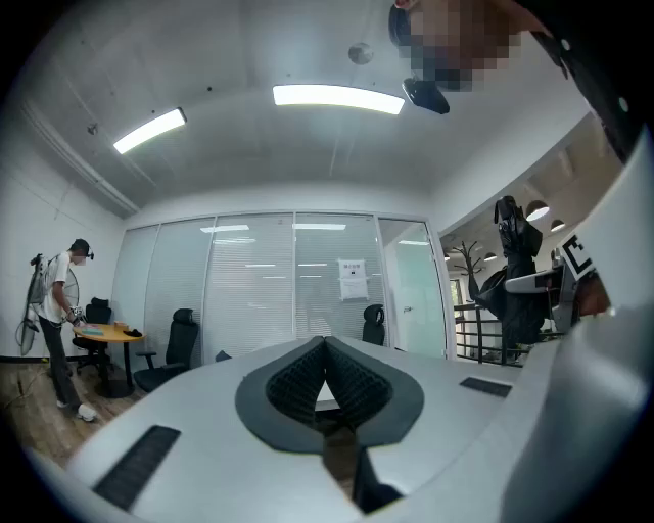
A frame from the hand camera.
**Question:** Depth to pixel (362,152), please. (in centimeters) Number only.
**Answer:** 218

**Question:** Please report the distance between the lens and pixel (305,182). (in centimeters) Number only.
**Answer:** 203

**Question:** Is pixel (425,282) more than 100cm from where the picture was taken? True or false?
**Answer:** true

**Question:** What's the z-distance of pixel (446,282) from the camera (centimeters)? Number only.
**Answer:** 188

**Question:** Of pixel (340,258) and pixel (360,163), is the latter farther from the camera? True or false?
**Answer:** true

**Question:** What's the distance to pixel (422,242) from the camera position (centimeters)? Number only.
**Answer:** 214

